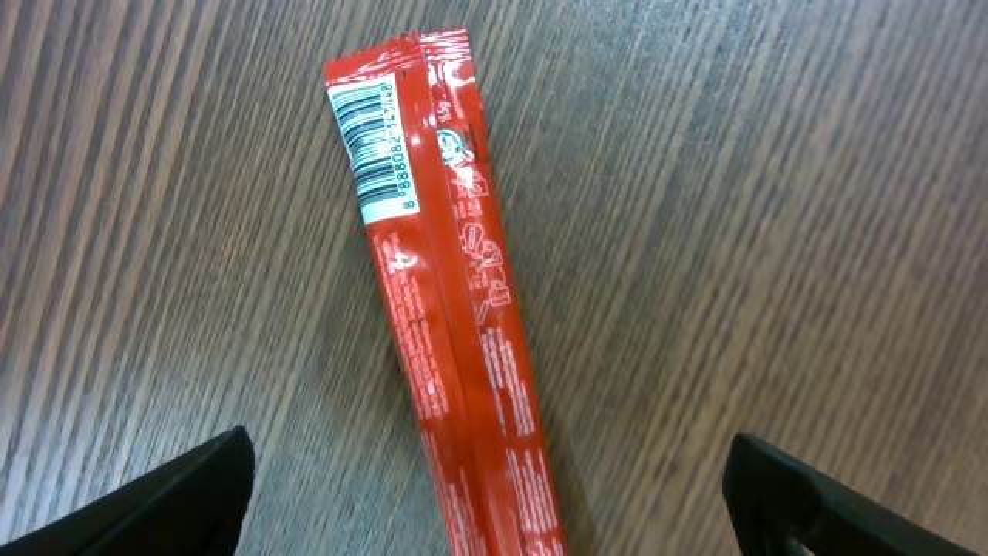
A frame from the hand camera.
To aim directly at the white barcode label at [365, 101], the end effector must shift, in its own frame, up.
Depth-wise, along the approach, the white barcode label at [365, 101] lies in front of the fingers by 0.043 m.
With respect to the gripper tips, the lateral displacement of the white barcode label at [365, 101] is 0.027 m left.
